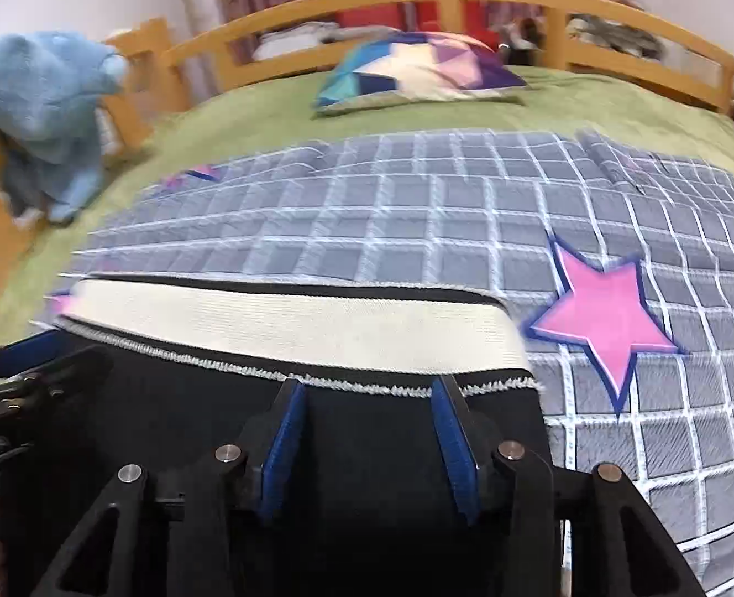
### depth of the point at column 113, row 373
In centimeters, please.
Looks like 13.4 cm.

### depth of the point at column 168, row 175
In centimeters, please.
Looks like 49.9 cm.

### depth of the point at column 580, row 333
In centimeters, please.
Looks like 17.0 cm.

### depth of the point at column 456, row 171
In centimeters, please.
Looks like 30.9 cm.

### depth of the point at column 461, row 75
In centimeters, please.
Looks like 47.4 cm.

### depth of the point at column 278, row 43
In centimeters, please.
Looks like 146.1 cm.

